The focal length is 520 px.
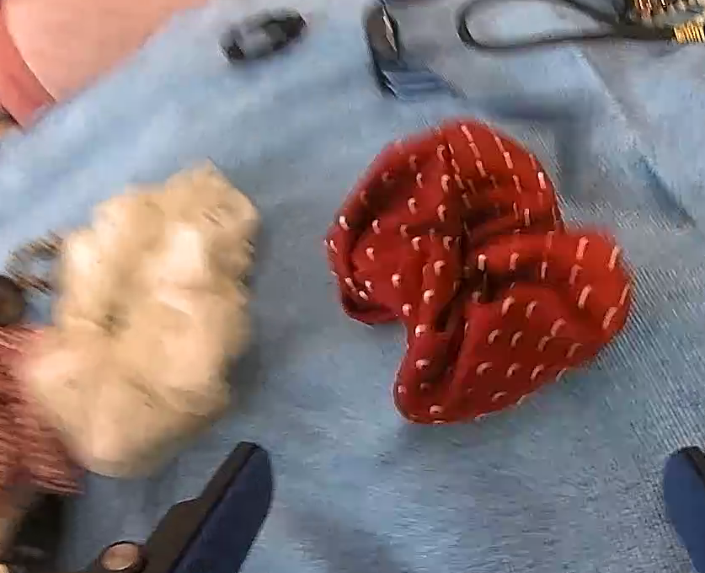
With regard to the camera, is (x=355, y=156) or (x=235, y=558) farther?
(x=355, y=156)

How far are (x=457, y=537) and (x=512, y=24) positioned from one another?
205 millimetres

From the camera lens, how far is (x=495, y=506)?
0.122m

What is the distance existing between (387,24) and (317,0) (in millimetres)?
144

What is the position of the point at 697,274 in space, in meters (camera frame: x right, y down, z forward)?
(0.098, -0.004, 0.124)

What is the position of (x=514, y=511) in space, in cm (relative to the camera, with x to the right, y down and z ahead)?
(4.0, 5.8, 12.0)

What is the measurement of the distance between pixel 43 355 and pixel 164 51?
317 mm

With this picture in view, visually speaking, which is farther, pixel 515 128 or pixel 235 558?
pixel 515 128

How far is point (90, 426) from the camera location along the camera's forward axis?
0.527 ft

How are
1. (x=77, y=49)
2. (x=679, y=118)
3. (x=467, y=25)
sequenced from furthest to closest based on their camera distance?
(x=77, y=49)
(x=467, y=25)
(x=679, y=118)

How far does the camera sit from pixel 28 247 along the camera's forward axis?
0.961 feet

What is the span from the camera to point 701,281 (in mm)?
123

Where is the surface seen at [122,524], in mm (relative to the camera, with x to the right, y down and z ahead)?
(-95, 90, 175)

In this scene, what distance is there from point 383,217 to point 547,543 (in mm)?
98

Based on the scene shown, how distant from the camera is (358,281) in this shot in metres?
0.148

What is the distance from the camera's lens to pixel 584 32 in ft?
0.606

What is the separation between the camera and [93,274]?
7.89 inches

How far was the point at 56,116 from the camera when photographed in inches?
18.55

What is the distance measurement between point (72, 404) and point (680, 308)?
0.662 ft

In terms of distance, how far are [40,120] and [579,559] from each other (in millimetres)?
641

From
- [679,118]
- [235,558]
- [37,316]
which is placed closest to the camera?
[235,558]

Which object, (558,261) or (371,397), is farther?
(371,397)

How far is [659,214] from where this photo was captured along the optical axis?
0.460 feet
